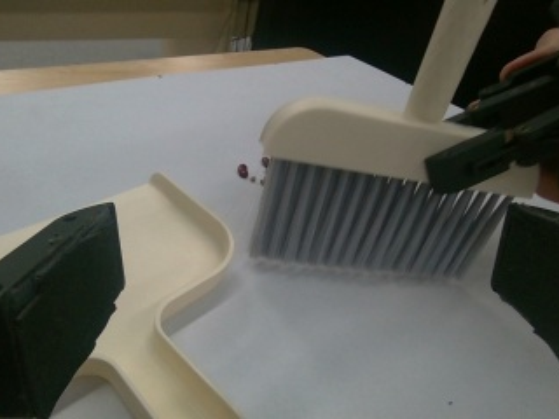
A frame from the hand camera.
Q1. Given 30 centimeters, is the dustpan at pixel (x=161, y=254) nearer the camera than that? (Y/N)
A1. Y

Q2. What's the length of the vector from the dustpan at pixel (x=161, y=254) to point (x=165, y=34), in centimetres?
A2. They're about 166.5 centimeters apart.

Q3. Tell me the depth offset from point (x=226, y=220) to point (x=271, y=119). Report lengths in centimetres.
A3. Roughly -7.9 centimeters.

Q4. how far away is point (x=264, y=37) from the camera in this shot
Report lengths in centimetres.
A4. Point (x=264, y=37) sits about 159.8 centimeters away.

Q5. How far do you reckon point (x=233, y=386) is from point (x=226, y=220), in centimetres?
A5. Estimated: 11.8 centimeters.

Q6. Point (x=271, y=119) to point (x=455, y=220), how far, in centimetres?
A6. Just about 12.7 centimeters.

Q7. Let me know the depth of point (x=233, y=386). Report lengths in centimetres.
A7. Close to 17.5 centimeters.

